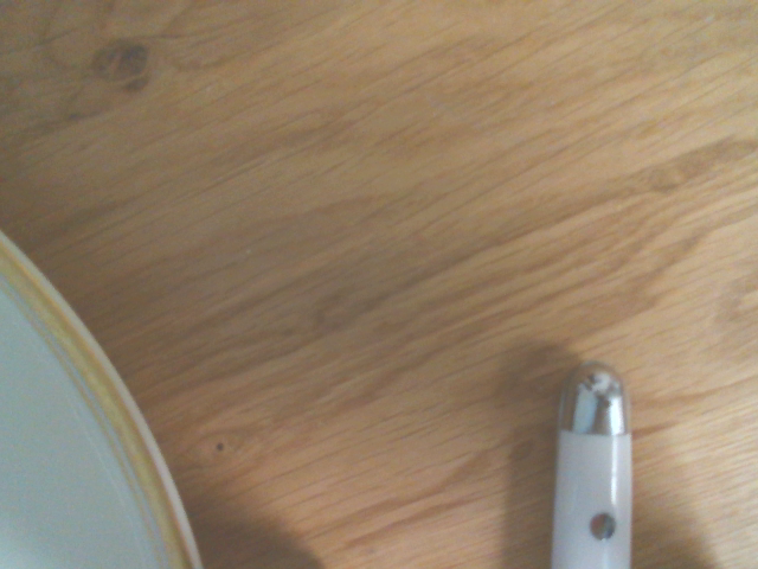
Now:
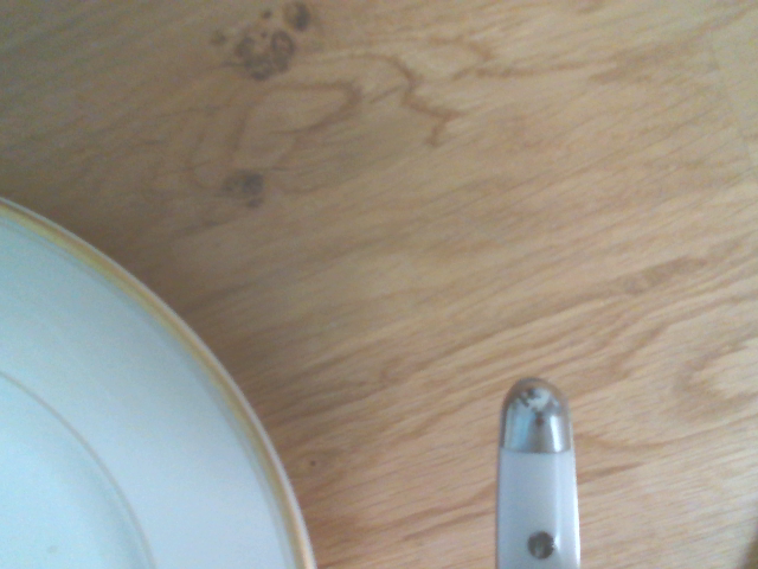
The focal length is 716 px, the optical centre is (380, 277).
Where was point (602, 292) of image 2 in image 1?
[618, 192]
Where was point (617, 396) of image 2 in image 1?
[642, 333]
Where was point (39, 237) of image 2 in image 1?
out of view
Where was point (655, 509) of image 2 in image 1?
[695, 482]
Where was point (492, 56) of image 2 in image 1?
out of view
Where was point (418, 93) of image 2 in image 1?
out of view
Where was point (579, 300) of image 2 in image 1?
[588, 204]
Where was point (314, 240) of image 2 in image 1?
[220, 133]
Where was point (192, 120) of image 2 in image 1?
out of view
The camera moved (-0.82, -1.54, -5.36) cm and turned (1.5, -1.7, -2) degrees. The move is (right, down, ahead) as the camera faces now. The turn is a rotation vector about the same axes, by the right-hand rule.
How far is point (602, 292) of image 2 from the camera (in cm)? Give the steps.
Same point in image 1: (618, 192)
Lens distortion: small
Corrected for the turn = (618, 192) rotated by (-1.5, 1.7, 2) degrees = (644, 219)
Disparity in y = 219 − 292 = -73 px
Pixels from centre = 219 − 277 = -58 px
Depth = (focal length × move down − pixels from centre × move ahead) / disparity = (716 × (-1.54) − (-58) × (-5.36)) / (-73) = (-1102.64 − 310.88) / (-73) = -1413.52 / (-73) = 19.4 cm
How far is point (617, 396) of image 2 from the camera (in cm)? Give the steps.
Same point in image 1: (642, 333)
Lens distortion: small
Corrected for the turn = (642, 333) rotated by (-1.5, 1.7, 2) degrees = (665, 362)
Disparity in x = 665 − 617 = 48 px
Pixels from centre = 665 − 380 = 285 px
Depth = (focal length × move right − pixels from centre × move ahead) / disparity = (716 × (-0.82) − 285 × (-5.36)) / 48 = (-587.12 − (-1527.6)) / 48 = 940.48 / 48 = 19.6 cm
